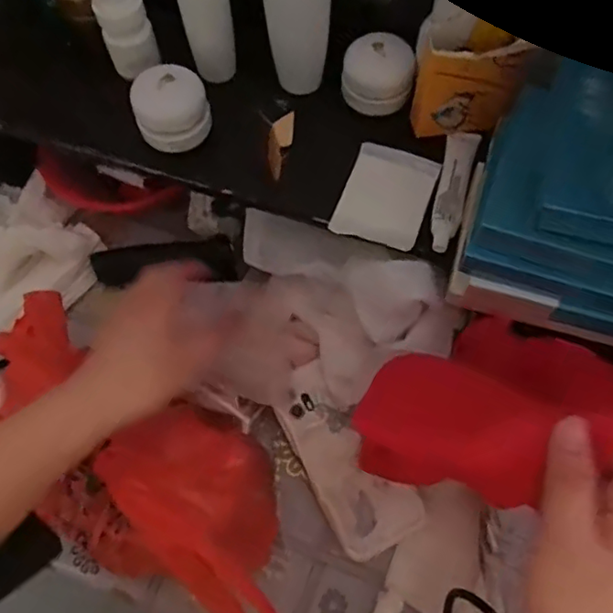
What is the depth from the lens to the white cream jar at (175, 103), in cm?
48.4
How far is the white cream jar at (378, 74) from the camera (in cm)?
50.0
